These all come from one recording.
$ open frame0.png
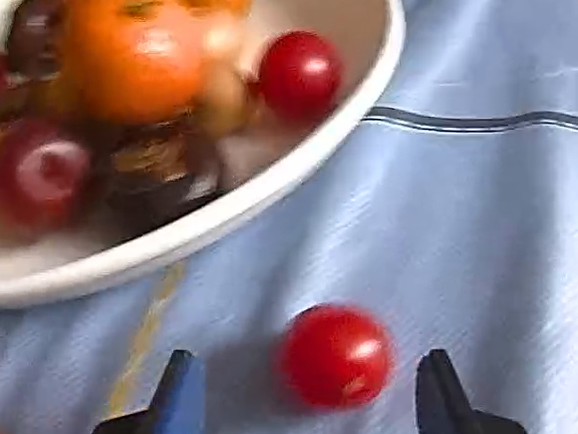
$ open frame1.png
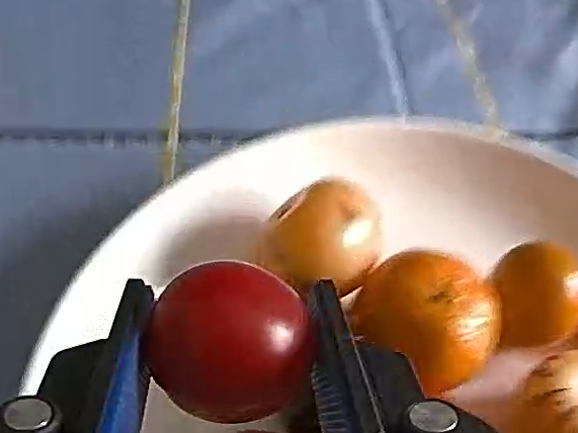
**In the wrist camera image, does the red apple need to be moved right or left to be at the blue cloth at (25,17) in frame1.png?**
Left.

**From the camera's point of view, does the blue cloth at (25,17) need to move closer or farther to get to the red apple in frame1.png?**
Closer.

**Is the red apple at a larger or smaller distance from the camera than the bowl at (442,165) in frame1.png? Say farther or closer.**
Closer.

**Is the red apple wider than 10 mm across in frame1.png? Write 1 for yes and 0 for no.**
1

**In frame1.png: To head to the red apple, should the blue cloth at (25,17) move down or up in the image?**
Down.

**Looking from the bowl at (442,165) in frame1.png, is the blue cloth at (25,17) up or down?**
Up.

